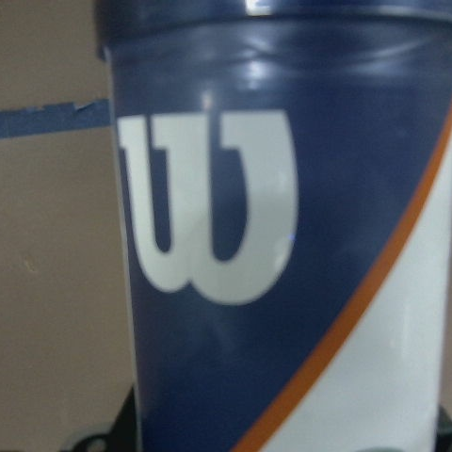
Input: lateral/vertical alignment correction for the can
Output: right by 0.000 m / up by 0.087 m
